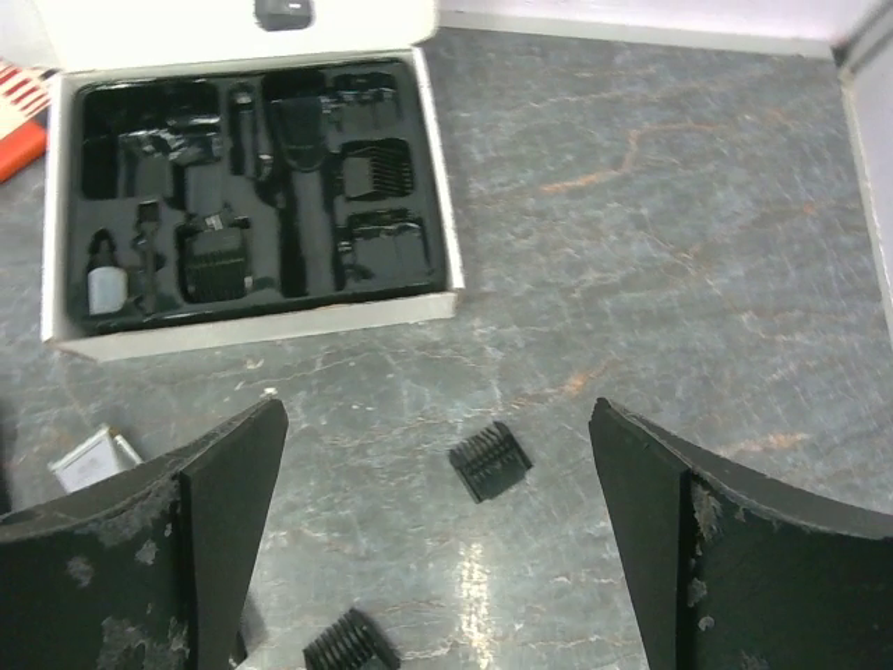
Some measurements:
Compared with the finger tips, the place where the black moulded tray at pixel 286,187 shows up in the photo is higher.
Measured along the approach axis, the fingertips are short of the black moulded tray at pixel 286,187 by 10 inches.
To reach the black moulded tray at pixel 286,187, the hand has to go left.
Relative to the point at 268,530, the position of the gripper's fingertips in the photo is higher.
